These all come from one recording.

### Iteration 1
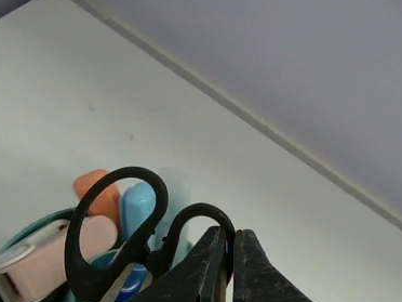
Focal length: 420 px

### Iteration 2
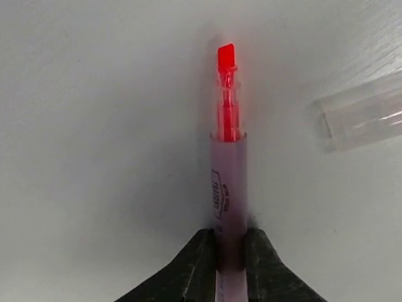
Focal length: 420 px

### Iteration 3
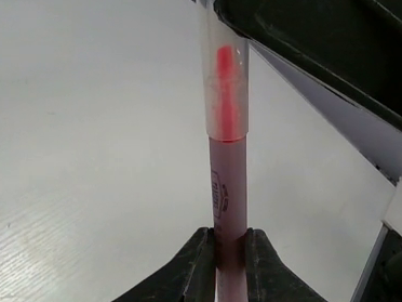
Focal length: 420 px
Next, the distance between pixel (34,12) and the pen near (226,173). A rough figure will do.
46 centimeters
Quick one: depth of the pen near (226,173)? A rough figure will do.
12 centimeters
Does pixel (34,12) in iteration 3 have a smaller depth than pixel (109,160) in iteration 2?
no
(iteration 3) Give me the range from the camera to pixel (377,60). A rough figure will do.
12 centimeters
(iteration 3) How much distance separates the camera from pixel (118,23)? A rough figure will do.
59 centimeters
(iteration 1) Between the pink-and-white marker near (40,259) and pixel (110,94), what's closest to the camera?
the pink-and-white marker near (40,259)
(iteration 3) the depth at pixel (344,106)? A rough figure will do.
76 centimeters
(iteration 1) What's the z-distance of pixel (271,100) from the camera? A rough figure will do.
59 centimeters
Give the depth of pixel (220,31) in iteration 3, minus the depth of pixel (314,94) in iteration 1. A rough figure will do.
-45 centimeters
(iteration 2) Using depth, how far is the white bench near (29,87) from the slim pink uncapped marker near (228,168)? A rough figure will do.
6 centimeters
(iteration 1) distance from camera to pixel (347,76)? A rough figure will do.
52 centimeters
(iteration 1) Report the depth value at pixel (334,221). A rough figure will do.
53 centimeters
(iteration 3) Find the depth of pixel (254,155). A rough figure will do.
54 centimeters
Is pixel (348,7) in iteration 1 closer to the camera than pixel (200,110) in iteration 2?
no
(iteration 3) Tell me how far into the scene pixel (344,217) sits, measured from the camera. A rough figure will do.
55 centimeters
